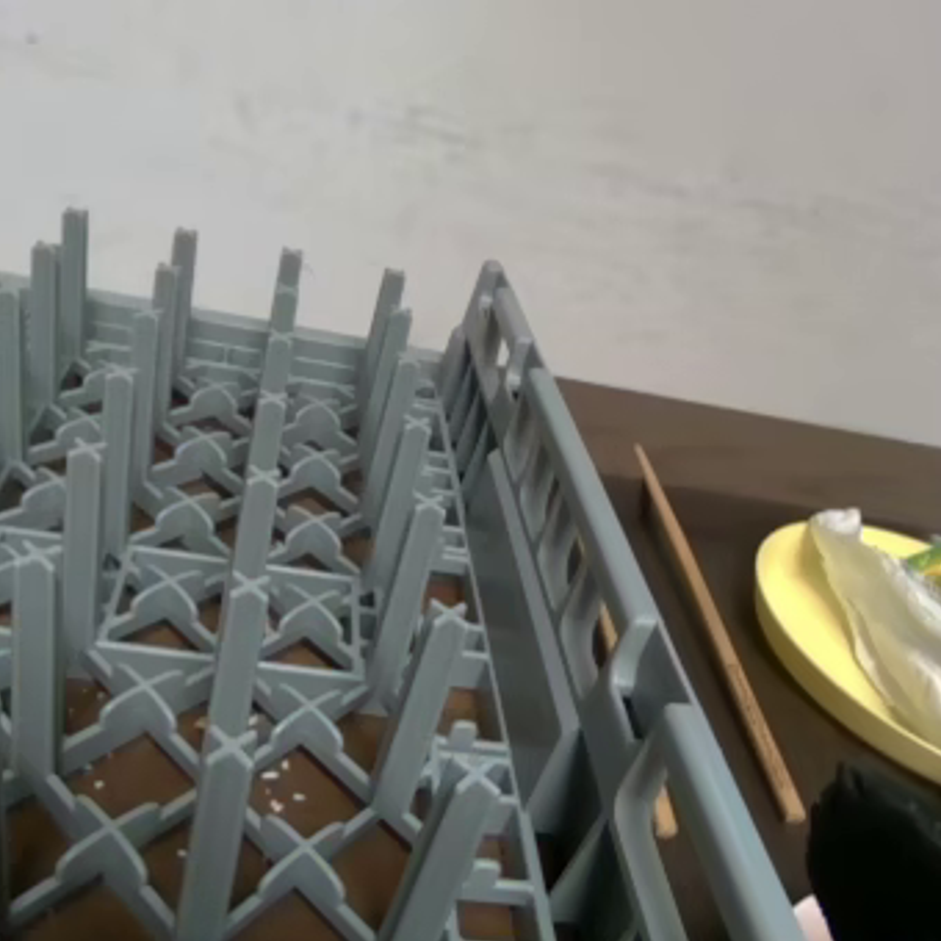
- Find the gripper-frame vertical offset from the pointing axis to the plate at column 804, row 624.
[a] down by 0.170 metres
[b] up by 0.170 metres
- [a]
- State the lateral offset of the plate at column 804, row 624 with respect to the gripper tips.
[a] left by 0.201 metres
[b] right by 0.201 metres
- [b]
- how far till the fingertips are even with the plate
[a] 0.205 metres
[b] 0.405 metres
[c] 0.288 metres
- [c]
